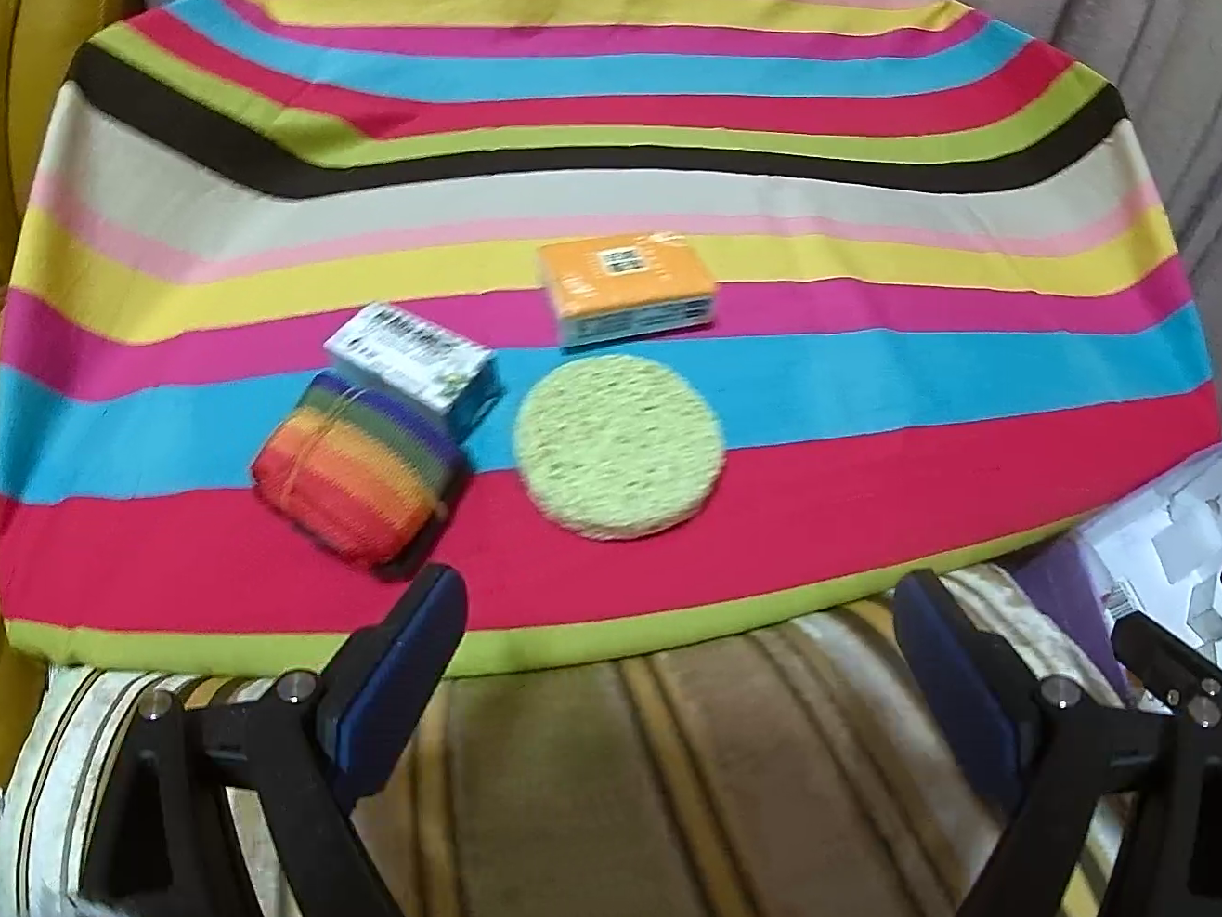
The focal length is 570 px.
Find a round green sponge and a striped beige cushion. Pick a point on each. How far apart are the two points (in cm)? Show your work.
Round green sponge: pixel (618, 445), depth ≈ 20.7 cm
Striped beige cushion: pixel (673, 806), depth ≈ 11.5 cm
Difference across the image ≈ 8.6 cm
Depth difference = 20.7 − 11.5 = 9.2 cm
Straight-line distance = √(difference across the image² + depth difference²) = √(8.6² + 9.2²) = 12.6 cm
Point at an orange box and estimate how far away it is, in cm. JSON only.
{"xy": [628, 286], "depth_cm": 24.3}
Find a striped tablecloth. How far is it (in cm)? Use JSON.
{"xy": [765, 481], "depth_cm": 22.3}
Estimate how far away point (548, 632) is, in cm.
17.0
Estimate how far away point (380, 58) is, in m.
0.39
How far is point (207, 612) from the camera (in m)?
0.15
